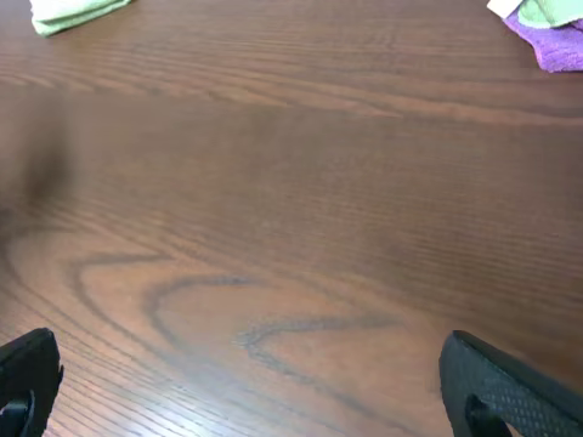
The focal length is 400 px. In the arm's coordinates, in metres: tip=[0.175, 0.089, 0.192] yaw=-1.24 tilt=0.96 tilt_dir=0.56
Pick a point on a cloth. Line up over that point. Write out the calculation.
Cloth: pixel (543, 17)
Going straight down, the gripper lands at: (336, 405)
Gap right in the picture ≈ 0.207 m
Gap up in the picture ≈ 0.297 m
Picture right, in the arm's axes = (cos(yaw), sin(yaw)) = (cos(-1.24), sin(-1.24)) = (0.325, -0.946)
Picture up, in the arm's axes = (-sin(yaw), cos(yaw)) = (0.946, 0.325)
Move = gap right × picture right + gap up × picture up = 0.207 × (0.325, -0.946) + 0.297 × (0.946, 0.325) = (0.348, -0.099) m
Goal = tip + move = (0.175, 0.089) + (0.348, -0.099) = (0.523, -0.010) m
Distance to move = √(0.348² + (-0.099)²) = 0.362 m
Lined up before the move (within 0.02 m)? 0.362 ≥ 0.02, so no
